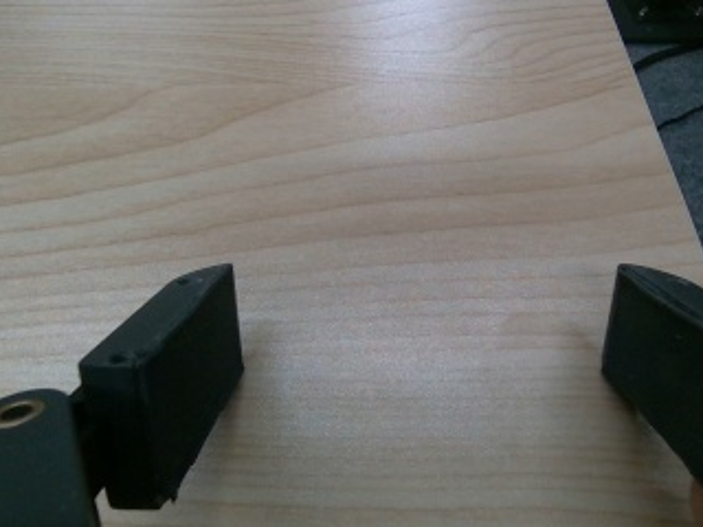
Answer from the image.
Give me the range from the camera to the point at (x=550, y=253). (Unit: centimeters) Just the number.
11.6
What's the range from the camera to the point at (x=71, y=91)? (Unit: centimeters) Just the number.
15.1
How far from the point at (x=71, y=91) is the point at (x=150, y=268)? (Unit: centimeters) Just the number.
7.3
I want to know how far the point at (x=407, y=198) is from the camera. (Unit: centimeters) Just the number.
12.6
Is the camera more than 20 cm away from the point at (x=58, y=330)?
no
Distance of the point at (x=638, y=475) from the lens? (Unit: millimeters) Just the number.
91
